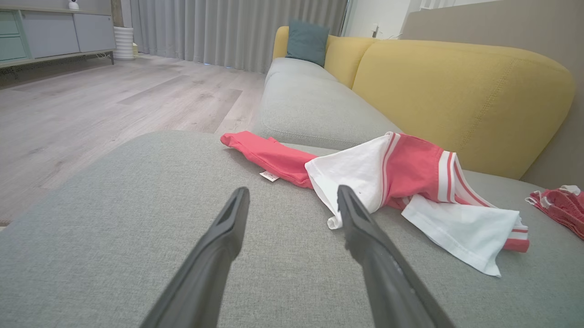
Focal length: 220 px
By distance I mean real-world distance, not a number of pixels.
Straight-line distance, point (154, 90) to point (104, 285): 206 cm.
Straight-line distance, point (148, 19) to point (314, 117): 375 cm.
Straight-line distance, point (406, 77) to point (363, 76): 52 cm.
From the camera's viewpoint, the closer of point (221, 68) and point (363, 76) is point (363, 76).
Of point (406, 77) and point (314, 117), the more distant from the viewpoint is point (406, 77).
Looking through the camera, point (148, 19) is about 306 cm away.
